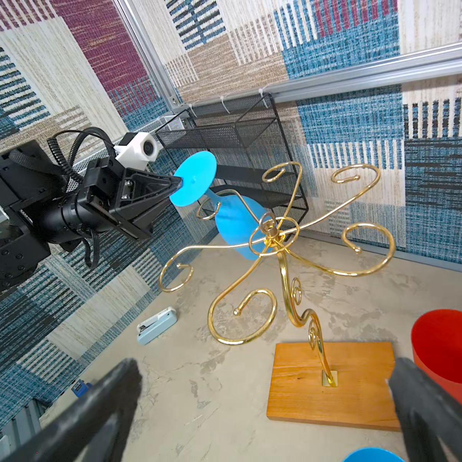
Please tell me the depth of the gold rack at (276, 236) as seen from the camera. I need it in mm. 278 millimeters.
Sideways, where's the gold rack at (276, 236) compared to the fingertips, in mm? Right by 9 millimeters.
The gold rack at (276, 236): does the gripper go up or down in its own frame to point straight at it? Down.
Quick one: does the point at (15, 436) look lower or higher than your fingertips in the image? Lower.
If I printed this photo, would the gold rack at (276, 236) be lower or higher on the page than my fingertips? Higher.
